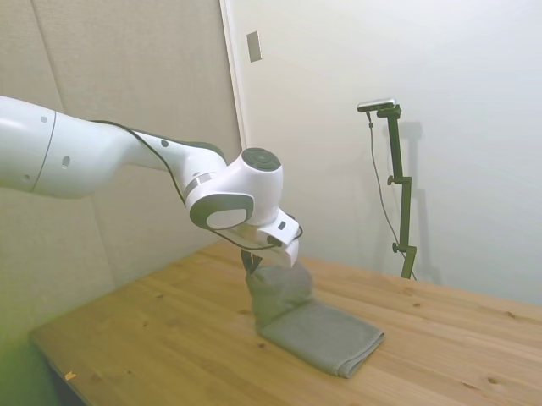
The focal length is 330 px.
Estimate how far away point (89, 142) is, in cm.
41.8
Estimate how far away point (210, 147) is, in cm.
64.2
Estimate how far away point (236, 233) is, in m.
0.724
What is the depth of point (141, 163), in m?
0.571
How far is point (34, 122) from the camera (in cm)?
38.3
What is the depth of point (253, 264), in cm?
78.1
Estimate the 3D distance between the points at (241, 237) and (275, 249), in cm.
8.0
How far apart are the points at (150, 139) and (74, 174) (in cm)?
17.1
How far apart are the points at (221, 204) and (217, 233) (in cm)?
21.8
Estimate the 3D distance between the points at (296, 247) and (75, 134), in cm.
45.5
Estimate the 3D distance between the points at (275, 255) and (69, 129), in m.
0.445
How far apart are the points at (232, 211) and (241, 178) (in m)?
0.058
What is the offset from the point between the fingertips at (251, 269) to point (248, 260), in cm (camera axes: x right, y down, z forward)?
-0.4, -3.0, -4.1
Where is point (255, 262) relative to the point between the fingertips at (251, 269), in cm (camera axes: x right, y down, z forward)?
1.3, -2.5, -4.6
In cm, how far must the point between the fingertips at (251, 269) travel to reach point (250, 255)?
6.8
